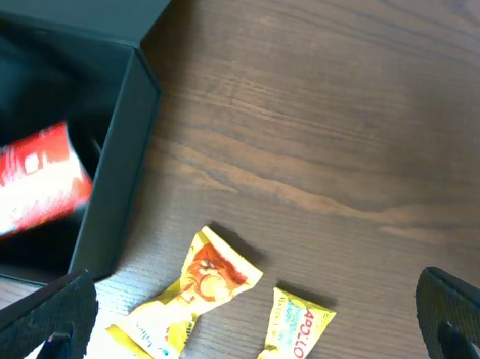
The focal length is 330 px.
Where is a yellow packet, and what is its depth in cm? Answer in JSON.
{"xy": [300, 318], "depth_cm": 27.2}
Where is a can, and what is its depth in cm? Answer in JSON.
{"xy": [23, 186], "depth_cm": 24.0}
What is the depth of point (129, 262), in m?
0.297
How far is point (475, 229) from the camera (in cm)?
31.9
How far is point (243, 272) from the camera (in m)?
0.278
